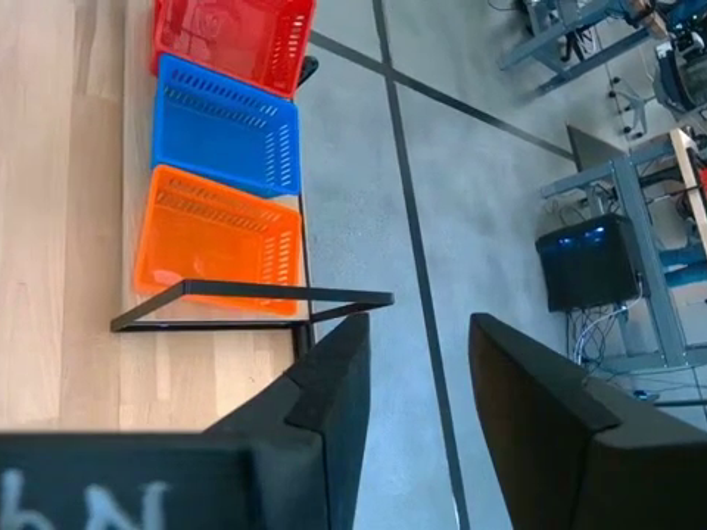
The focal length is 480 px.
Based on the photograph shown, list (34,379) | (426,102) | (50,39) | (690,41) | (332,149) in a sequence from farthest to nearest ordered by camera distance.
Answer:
(690,41) → (426,102) → (332,149) → (50,39) → (34,379)

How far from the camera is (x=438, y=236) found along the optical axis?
7.346 feet

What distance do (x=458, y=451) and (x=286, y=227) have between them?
1.759m

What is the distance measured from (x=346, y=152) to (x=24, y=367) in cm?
167.5

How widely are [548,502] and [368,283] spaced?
1810 mm

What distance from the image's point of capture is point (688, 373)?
3.024 m

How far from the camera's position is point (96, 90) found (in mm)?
502

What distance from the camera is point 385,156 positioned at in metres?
2.129

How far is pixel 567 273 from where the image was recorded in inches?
106.38

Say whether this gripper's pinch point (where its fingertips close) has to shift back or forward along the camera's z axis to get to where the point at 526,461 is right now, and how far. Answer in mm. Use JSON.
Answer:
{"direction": "back", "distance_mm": 33}

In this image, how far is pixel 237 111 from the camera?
1.764ft

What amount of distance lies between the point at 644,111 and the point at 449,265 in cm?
372.4

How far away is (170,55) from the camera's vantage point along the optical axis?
0.452 meters

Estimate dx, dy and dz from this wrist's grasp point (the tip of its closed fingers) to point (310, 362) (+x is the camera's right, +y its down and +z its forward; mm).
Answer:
(-21, -2, -28)

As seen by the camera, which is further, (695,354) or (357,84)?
(695,354)

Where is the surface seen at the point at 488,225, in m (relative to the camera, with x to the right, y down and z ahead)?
(0.719, -0.209, 2.537)

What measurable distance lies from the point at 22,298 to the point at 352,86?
1.886m

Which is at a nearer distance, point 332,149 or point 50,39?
point 50,39

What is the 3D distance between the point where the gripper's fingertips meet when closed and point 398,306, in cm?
185.7

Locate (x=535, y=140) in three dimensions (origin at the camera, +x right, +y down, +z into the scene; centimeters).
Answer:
(121.8, -83.4, 316.7)

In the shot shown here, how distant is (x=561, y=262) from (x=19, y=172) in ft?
8.987

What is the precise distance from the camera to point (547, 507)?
2.71 inches

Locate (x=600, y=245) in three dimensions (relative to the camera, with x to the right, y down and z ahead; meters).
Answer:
(1.350, -0.109, 2.578)

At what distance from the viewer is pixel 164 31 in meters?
0.507

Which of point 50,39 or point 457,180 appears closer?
point 50,39

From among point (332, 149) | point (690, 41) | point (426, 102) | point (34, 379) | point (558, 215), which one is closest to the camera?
point (34, 379)

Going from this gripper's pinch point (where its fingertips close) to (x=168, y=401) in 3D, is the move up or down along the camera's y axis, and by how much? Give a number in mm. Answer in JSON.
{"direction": "down", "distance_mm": 116}
